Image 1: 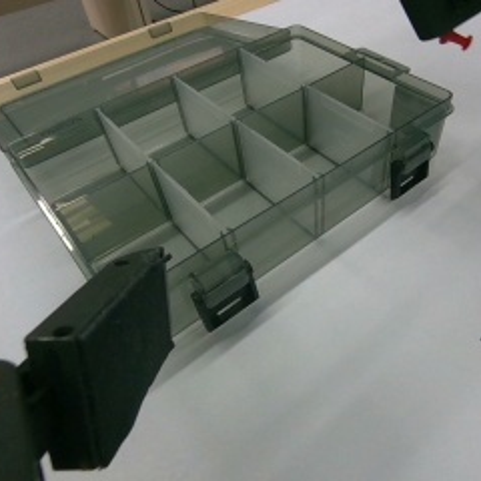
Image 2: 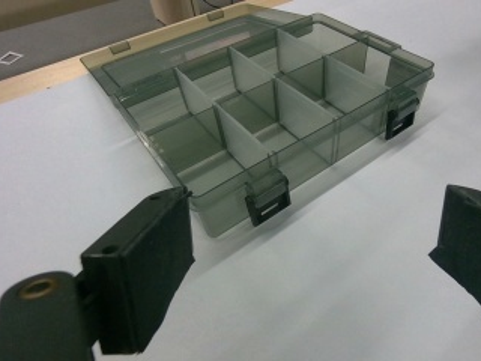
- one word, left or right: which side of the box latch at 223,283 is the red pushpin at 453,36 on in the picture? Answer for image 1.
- Right
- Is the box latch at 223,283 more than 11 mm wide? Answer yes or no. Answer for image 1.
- Yes
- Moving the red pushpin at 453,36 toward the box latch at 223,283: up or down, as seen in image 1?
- Down
